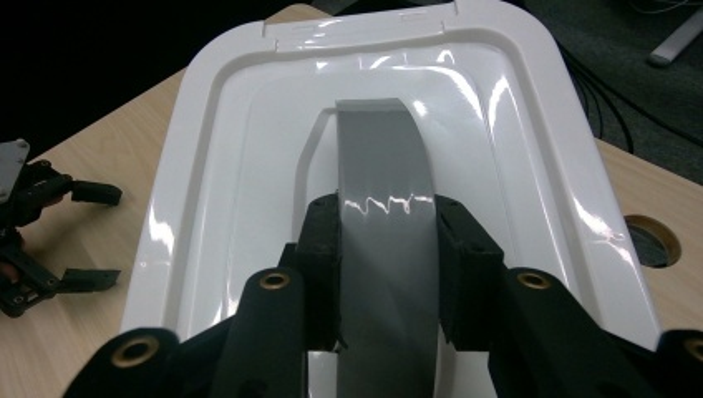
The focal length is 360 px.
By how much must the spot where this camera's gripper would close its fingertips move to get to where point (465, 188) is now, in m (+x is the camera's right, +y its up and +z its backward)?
(0.036, 0.013, -0.028)

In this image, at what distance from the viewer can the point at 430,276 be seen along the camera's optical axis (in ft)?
0.28

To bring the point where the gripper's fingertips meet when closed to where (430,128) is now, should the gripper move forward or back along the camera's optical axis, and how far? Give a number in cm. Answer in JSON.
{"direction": "forward", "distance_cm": 4.7}

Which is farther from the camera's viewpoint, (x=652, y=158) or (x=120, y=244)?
(x=652, y=158)

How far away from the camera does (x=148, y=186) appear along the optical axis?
0.39 meters

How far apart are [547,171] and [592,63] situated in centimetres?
153.6

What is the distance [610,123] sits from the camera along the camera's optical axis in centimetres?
117.8

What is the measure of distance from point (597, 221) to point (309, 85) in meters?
0.13

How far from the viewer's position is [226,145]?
17.5 cm

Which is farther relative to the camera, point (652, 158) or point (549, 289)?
point (652, 158)

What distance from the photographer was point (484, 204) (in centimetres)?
13.5

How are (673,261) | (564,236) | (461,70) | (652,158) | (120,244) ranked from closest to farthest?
(564,236) → (461,70) → (673,261) → (120,244) → (652,158)

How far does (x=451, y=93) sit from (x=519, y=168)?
0.158 feet

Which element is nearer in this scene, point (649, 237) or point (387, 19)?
point (387, 19)

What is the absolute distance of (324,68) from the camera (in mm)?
177

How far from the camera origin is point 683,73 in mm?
1256

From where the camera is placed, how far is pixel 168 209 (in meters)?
0.15

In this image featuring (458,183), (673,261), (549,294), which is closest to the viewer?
(549,294)

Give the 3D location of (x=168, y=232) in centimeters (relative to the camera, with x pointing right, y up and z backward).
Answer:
(-7.2, -1.3, -14.2)

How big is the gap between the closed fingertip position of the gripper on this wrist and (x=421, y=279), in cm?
3.1

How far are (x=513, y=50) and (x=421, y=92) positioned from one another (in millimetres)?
48

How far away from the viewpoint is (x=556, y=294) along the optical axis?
67mm

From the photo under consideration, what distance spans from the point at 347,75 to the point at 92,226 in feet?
1.11

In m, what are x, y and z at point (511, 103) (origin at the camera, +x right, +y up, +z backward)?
(0.072, 0.043, -0.160)

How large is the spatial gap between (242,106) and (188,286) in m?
0.09

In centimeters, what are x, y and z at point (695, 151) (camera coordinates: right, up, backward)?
(104.7, 14.7, -108.3)

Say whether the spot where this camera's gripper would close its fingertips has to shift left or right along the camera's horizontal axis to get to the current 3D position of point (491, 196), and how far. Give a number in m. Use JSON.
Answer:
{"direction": "right", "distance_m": 0.045}
